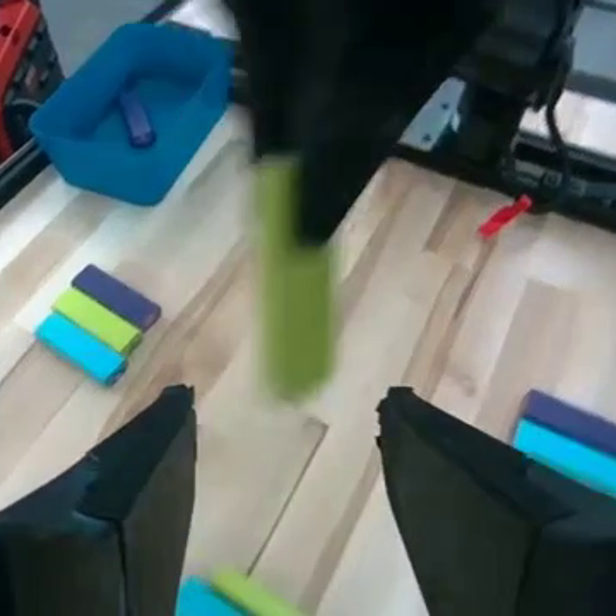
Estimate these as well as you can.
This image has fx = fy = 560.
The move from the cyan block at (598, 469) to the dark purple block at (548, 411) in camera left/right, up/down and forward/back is 0.8 inches to the left, 1.3 inches up and 0.8 inches forward.
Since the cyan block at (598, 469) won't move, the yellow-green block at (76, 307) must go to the right in the image to meet it.
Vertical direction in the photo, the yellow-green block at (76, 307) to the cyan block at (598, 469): down.
